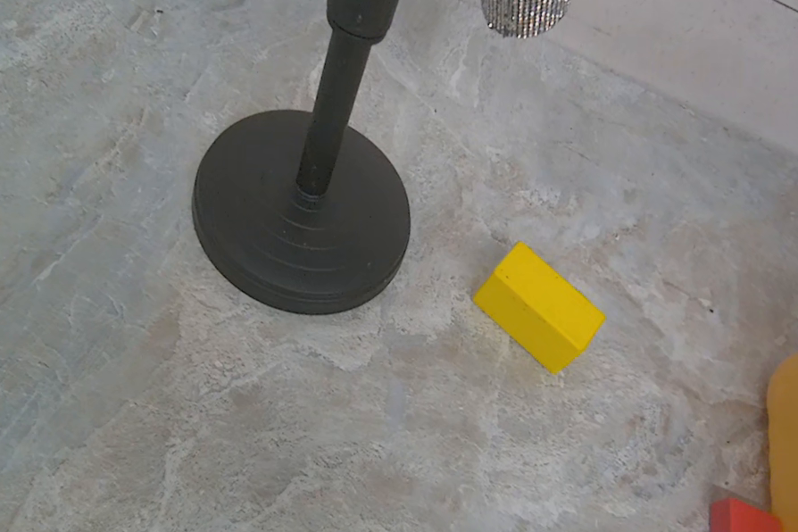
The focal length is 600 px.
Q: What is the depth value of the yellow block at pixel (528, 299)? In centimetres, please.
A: 29.0 centimetres
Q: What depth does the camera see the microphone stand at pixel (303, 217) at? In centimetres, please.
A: 28.6 centimetres
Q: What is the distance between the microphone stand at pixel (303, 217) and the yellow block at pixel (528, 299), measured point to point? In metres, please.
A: 0.115 metres
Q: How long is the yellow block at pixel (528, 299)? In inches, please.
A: 2.2 inches
